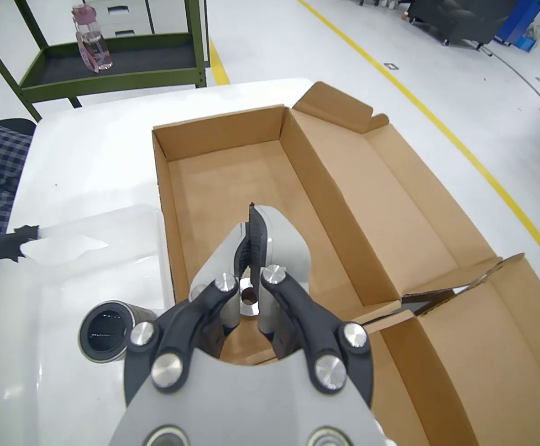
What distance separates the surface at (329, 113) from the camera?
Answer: 37.4 cm
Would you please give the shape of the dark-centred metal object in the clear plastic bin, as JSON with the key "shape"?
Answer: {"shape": "cylinder"}
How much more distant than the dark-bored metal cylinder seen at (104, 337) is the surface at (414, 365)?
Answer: 3.0 cm
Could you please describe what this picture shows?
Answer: A robot gripper is held over an open cardboard box on a white table, beside a clear plastic bin with a metal cylinder in it, with a green-framed cart and a yellow-lined floor in the background.
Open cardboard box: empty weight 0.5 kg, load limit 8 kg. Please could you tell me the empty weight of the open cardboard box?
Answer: 0.5 kg
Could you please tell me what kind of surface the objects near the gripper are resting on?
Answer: A white tabletop
